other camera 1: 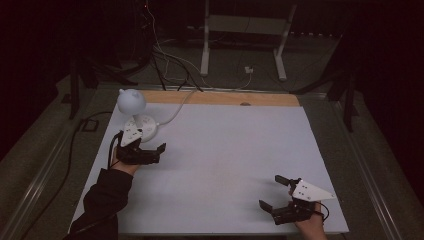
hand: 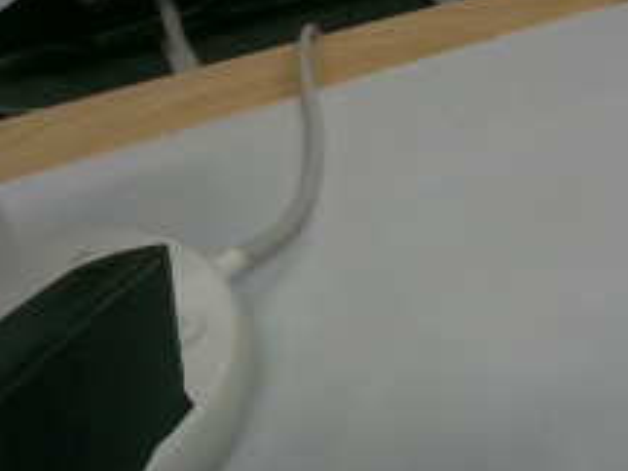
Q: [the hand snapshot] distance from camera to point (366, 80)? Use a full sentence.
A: Relative to the camera, point (366, 80) sits at a depth of 0.370 metres.
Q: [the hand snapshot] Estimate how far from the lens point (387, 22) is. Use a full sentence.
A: From where the picture was taken, point (387, 22) is about 0.441 metres away.
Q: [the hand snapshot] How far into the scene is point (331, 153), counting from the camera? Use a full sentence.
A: The camera sees point (331, 153) at a depth of 0.323 metres.
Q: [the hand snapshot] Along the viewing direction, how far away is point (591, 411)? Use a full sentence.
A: From the lens, point (591, 411) is about 0.201 metres away.
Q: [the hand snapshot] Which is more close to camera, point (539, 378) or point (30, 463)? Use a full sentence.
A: Of point (539, 378) and point (30, 463), the shallower in depth is point (30, 463).
